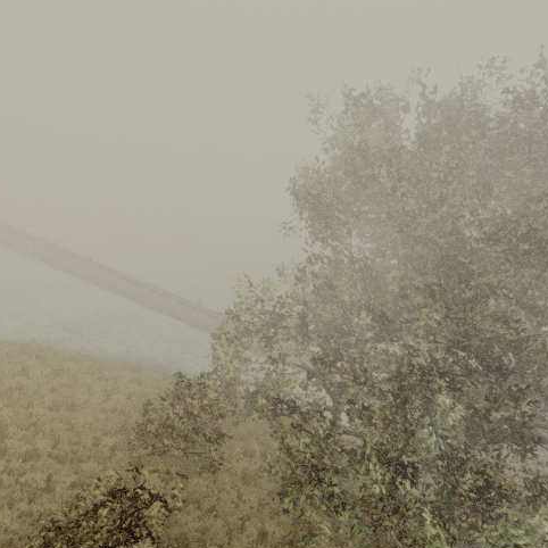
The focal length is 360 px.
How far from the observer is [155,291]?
3280 centimetres

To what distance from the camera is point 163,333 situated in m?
25.7

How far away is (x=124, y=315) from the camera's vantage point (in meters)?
26.1

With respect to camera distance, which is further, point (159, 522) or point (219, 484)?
point (219, 484)

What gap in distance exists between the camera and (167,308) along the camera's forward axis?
30.8 metres

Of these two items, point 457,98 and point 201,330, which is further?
point 201,330

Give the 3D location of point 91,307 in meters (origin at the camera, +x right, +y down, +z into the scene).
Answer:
(-12.72, 2.34, 24.89)

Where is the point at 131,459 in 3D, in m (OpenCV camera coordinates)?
(-4.39, 5.69, 11.04)

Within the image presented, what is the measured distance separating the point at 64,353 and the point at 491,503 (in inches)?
633

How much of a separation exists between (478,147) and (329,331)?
304 inches

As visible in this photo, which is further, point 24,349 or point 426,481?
point 426,481

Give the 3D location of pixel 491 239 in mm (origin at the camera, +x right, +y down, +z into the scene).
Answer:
(5100, -812, 8722)

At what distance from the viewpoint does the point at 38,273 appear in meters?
27.5

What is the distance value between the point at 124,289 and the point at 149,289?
8.16 feet

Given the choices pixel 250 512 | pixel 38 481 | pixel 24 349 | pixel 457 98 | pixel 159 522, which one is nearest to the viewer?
pixel 159 522

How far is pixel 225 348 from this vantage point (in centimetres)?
1300

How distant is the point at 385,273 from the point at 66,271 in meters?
27.3

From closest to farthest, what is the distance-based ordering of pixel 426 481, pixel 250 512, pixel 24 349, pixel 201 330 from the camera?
pixel 250 512 → pixel 24 349 → pixel 426 481 → pixel 201 330

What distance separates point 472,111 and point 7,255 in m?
33.1
